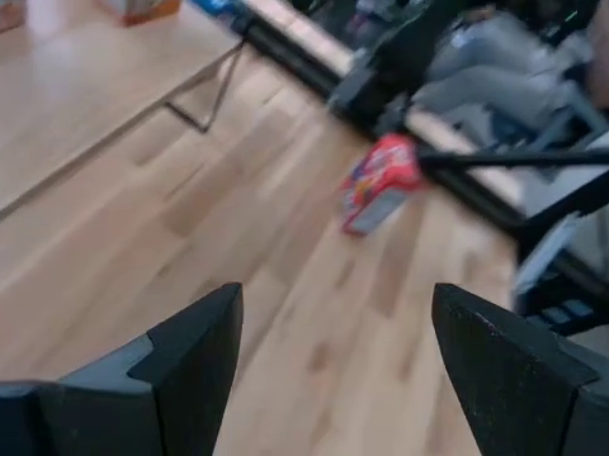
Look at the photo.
- Measure how far the orange box at pixel (383, 179) is from the gripper's fingertips.
- approx. 0.405 m
